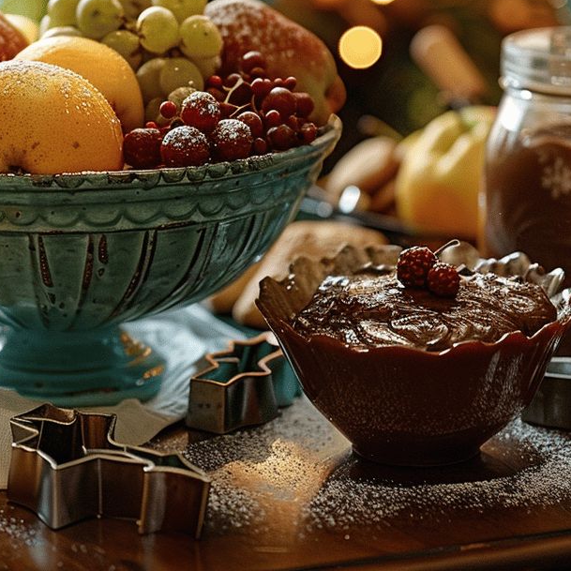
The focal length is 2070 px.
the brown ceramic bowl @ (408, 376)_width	10.8 cm
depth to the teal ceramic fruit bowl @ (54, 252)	88.8 cm
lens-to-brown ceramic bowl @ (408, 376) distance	84.9 cm
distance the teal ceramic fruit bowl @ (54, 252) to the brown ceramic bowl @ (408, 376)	16.1 cm
